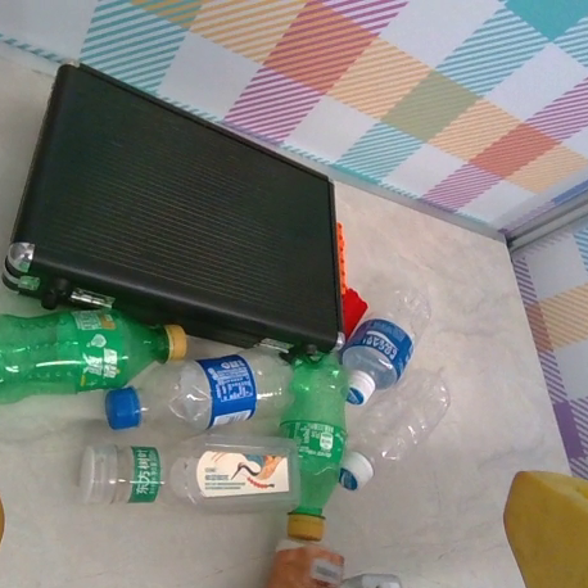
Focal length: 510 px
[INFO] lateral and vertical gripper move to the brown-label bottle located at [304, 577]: 0.041 m to the right, 0.264 m down
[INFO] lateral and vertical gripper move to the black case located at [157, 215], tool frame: 0.075 m to the left, 0.040 m down
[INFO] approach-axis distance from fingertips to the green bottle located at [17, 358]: 0.213 m
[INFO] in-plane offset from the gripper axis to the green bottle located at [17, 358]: 0.151 m to the left, 0.100 m down
